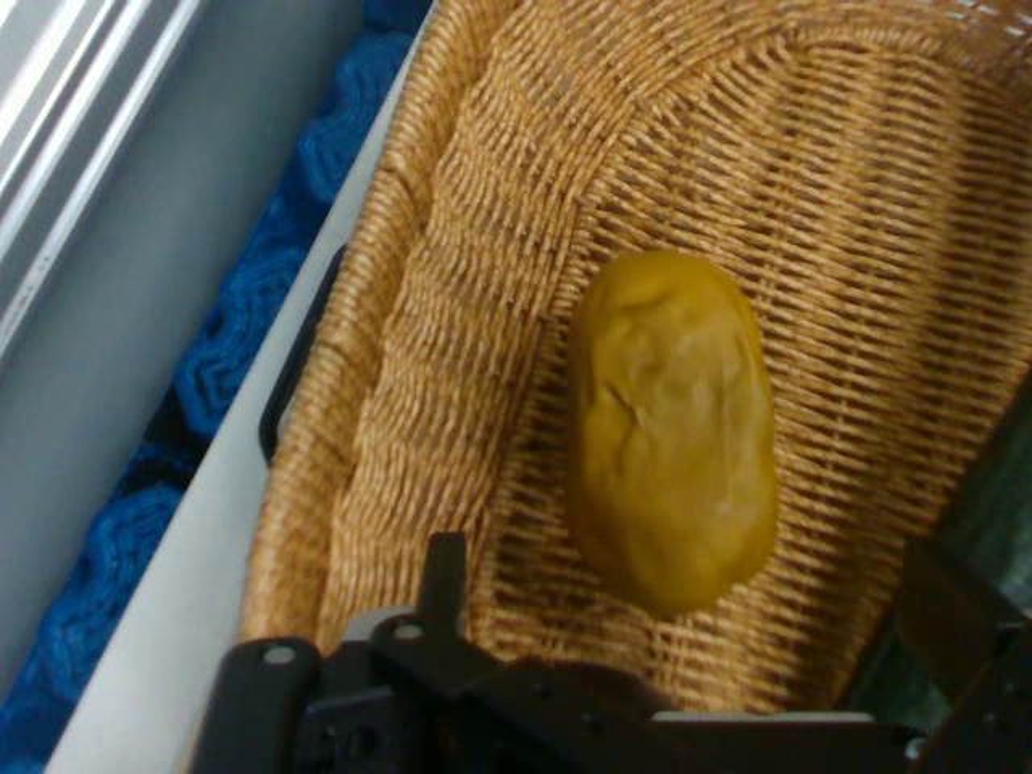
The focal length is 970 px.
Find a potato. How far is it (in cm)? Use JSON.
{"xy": [671, 429], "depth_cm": 23.1}
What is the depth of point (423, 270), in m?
0.26
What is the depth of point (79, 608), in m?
0.53
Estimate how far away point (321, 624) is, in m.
0.24
